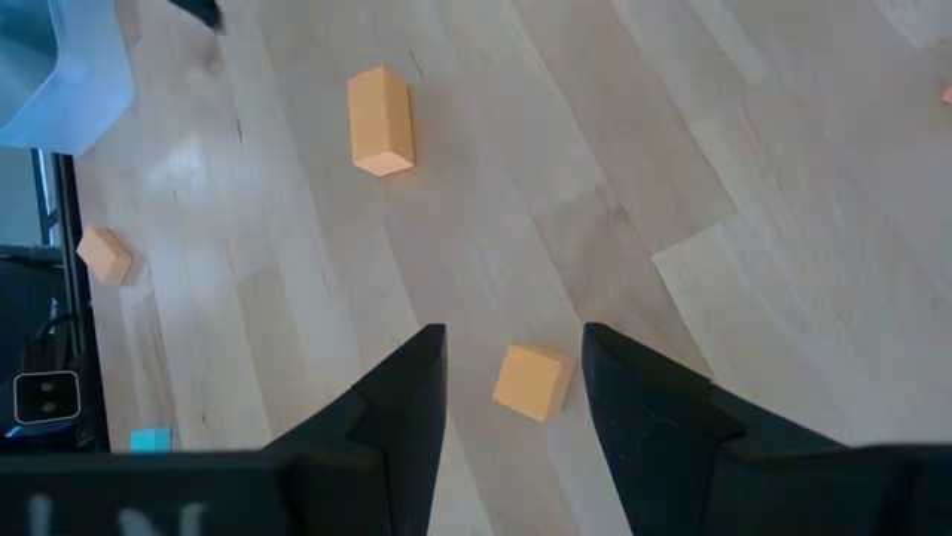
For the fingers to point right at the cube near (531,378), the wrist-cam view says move down.
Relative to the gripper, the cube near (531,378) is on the right.
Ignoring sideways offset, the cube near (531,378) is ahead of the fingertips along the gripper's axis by 4.3 inches.
